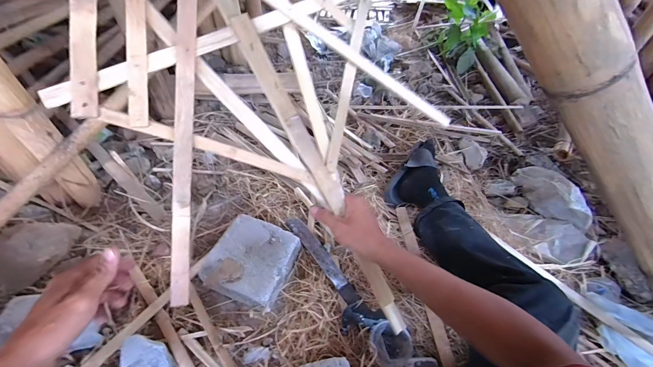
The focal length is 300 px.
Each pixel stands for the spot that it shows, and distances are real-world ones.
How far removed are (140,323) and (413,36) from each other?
209.4 centimetres

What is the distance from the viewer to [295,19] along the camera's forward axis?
0.468m

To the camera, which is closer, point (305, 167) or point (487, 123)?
point (305, 167)

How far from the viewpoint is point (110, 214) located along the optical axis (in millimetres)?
926

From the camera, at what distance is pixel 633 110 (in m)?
0.323

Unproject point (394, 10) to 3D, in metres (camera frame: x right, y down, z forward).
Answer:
(0.511, -1.305, 2.291)

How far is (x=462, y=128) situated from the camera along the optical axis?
49.42 inches

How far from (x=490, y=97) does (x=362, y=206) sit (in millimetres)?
1203

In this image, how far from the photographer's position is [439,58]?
5.553ft

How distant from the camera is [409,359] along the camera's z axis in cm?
67.5

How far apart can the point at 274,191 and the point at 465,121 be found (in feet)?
2.808

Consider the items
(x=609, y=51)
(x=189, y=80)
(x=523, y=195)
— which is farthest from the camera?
(x=523, y=195)

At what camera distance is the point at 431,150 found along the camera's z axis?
1.015 m

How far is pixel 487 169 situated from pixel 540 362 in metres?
0.863

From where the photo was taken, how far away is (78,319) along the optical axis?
31.2 cm

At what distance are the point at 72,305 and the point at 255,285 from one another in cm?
45.0

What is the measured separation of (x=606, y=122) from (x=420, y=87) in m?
1.253

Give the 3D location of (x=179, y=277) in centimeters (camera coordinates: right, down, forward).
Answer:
(-18.9, 12.1, 39.1)

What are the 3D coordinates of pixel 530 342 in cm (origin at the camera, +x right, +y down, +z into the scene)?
(25.2, 19.7, 37.5)

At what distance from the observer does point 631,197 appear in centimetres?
40.2

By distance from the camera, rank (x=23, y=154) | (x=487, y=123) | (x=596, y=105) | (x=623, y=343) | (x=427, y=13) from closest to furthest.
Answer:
(x=596, y=105), (x=623, y=343), (x=23, y=154), (x=487, y=123), (x=427, y=13)

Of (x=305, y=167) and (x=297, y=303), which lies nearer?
(x=305, y=167)

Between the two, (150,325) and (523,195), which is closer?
(150,325)
